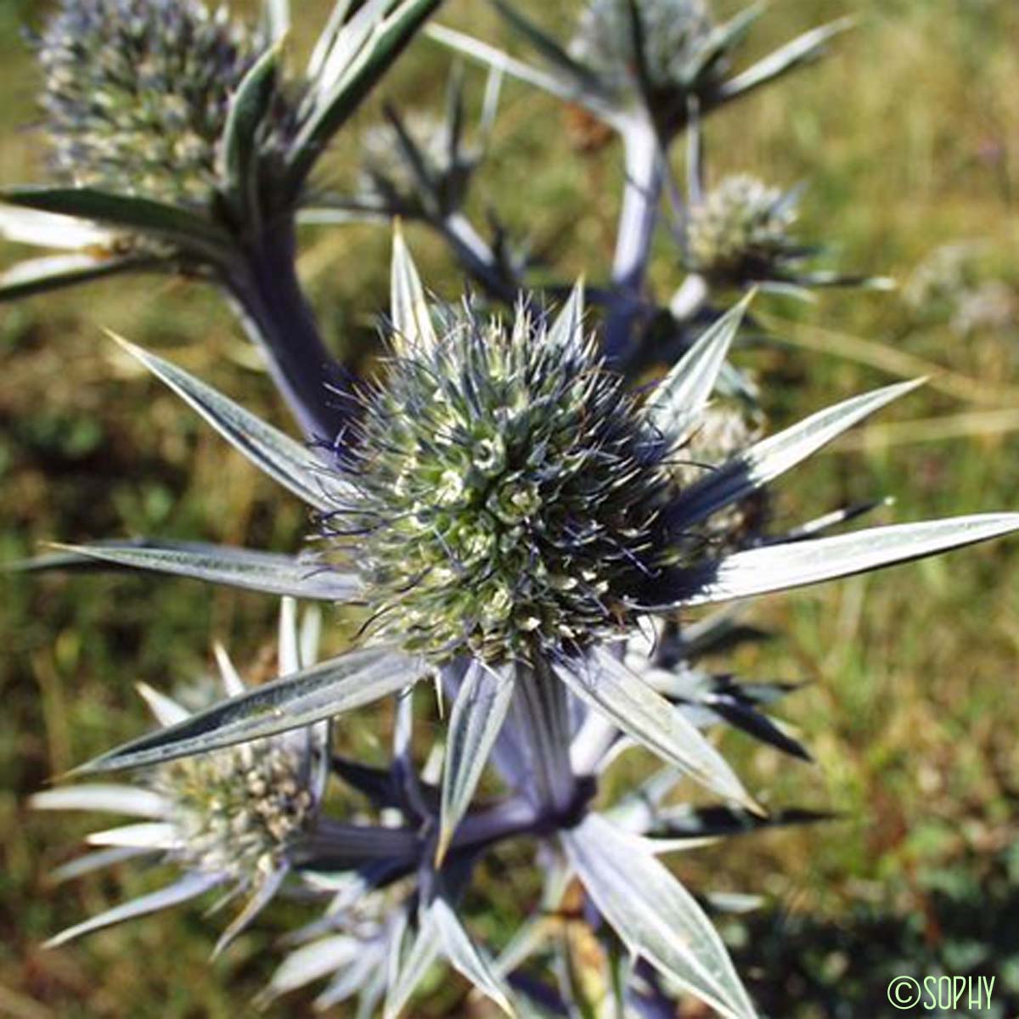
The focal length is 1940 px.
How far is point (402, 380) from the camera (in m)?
0.124
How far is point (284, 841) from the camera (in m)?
0.141
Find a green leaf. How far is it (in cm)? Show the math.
Pixel: (273, 709)
Edge pixels: (75, 770), (417, 661)
Size in the image = √((417 - 75)² + (770 - 661)²) = 359 px
True size ≈ 2.1 cm
Distance = focal length · true size / size in the image = 1940 · 2.1 / 359 = 11.3 cm
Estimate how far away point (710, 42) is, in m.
0.168
